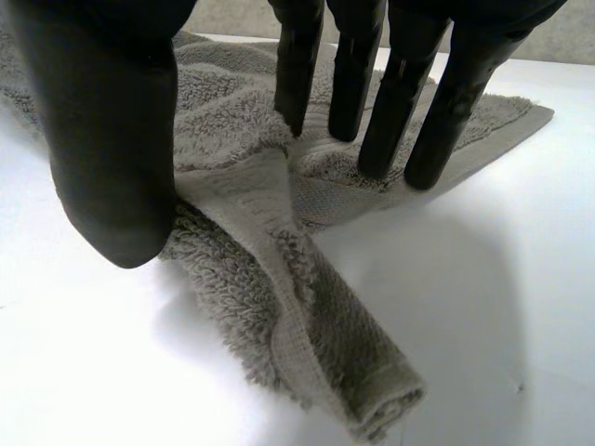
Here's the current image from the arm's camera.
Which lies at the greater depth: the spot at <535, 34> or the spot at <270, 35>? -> spot at <270, 35>
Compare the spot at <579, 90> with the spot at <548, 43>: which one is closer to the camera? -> spot at <579, 90>
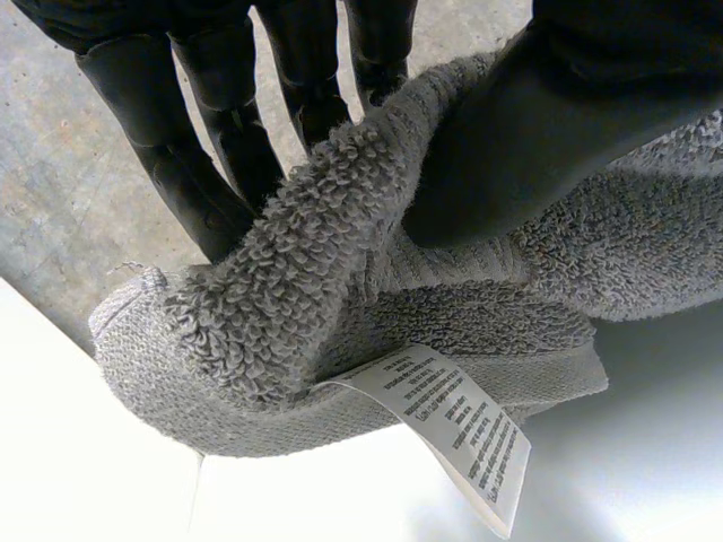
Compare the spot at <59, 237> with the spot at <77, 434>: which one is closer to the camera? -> spot at <77, 434>
